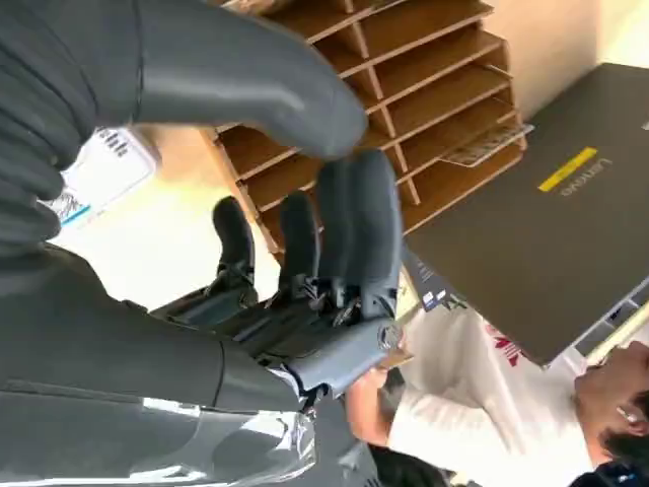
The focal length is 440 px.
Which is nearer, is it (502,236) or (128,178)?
(128,178)

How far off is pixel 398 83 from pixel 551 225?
226 mm

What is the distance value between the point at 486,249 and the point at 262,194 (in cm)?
24.9

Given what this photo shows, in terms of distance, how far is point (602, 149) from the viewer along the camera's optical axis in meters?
0.427

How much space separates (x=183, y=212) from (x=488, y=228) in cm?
29.5

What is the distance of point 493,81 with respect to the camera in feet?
0.988

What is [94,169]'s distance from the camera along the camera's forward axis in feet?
0.953

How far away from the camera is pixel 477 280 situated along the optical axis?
0.410 m

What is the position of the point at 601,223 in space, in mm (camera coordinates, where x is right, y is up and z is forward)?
(250, 18, 374)

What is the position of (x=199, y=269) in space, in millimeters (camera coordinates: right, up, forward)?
(-117, -25, 425)

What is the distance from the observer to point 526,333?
0.349 m

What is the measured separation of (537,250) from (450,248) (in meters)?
0.090

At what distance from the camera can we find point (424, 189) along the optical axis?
32.0cm

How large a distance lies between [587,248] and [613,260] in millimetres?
25

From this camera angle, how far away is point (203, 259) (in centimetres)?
41.9

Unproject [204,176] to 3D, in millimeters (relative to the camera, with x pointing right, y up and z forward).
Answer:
(-94, 54, 358)

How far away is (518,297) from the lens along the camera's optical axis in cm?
37.3

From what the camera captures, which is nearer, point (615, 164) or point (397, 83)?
point (397, 83)

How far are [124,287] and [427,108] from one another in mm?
289

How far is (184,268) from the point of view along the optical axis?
0.414m
